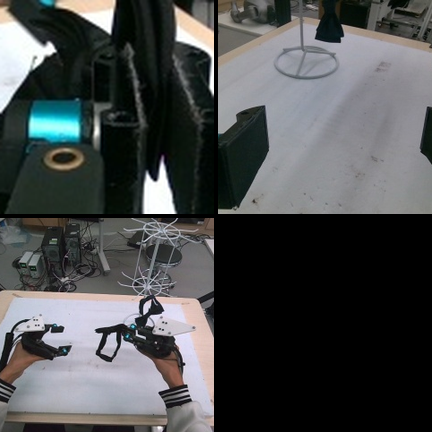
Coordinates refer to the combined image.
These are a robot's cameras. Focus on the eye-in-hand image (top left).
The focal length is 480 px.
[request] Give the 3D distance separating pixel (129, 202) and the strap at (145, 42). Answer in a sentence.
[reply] I'd say 0.035 m.
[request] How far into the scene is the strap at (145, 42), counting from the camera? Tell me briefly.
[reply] Roughly 0.102 m.
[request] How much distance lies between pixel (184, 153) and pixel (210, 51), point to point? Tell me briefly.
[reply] Somewhere around 0.532 m.
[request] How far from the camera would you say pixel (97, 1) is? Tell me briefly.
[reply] Roughly 0.736 m from the viewpoint.
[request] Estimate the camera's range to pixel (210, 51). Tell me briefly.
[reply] Approximately 0.602 m.
